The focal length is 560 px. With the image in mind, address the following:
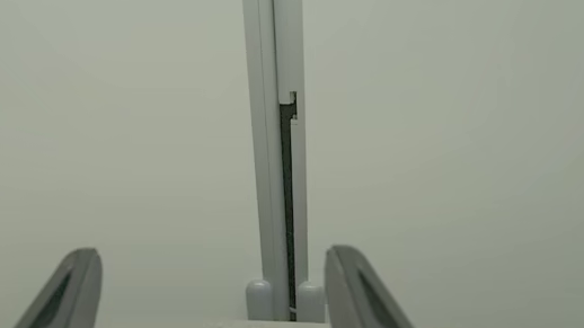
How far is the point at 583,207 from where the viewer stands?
2.340 ft

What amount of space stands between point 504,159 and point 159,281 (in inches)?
19.12

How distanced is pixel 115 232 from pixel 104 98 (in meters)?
0.20

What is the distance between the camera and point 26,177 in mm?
771

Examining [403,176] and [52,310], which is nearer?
[52,310]

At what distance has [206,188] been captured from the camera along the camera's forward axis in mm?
753

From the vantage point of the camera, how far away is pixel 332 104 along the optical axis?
0.71m

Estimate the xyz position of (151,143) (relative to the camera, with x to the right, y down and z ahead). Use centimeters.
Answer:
(-19.1, -2.8, 74.2)

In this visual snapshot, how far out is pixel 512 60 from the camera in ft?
2.21

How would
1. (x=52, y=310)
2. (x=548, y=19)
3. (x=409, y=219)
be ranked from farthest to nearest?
(x=409, y=219) → (x=548, y=19) → (x=52, y=310)

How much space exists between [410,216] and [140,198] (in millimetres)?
363

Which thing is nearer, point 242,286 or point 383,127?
point 383,127

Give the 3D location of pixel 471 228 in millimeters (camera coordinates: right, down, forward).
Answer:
(220, 82, 733)

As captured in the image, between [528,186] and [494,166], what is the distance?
0.05m

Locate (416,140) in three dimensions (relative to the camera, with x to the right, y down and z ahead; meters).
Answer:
(0.146, -0.027, 0.710)

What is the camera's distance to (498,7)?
0.66 m

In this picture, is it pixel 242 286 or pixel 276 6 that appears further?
pixel 242 286

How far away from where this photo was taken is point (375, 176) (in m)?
0.73

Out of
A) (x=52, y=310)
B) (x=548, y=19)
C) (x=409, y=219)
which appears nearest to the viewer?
(x=52, y=310)

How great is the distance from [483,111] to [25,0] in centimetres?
58.6

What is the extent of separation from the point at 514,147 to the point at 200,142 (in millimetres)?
380

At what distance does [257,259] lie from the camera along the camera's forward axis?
77.6 cm

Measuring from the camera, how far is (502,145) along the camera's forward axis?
2.304 feet
